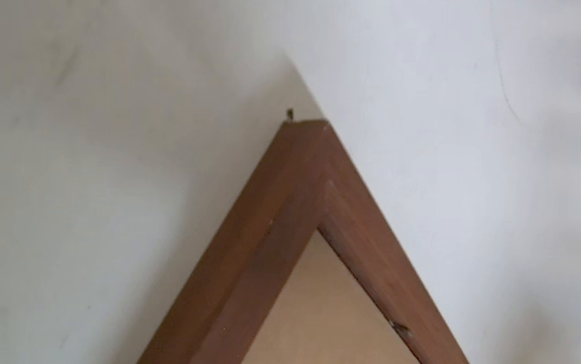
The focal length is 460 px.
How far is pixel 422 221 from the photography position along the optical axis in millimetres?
190

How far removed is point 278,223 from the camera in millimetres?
110

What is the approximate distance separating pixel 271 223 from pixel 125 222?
0.111 feet

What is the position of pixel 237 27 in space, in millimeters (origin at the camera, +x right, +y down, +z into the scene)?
(-13, -33, 112)

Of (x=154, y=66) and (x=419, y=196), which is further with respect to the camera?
(x=419, y=196)

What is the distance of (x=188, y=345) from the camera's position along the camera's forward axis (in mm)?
97

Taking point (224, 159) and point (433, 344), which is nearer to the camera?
point (224, 159)

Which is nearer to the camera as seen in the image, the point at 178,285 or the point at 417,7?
the point at 178,285

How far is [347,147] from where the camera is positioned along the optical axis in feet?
0.487

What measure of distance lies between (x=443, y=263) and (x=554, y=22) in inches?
5.44

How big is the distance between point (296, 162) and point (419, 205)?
85mm

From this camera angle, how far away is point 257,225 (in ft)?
0.360

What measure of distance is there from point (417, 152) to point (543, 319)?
23.3 cm

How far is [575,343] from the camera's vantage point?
426 millimetres

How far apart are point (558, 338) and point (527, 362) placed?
2.85 inches

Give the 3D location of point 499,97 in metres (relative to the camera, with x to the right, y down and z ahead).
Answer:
(0.093, -0.033, 0.227)

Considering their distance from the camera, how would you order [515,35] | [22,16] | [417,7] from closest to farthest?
[22,16]
[417,7]
[515,35]

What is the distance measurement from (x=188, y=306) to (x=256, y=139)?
44 millimetres

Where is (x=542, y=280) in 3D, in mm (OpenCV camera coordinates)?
(167, 64, 321)

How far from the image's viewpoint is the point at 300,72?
130mm

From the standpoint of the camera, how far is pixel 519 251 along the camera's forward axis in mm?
278

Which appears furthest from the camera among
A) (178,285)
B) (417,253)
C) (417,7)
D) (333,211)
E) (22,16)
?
(417,253)

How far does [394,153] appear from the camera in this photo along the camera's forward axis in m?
0.168
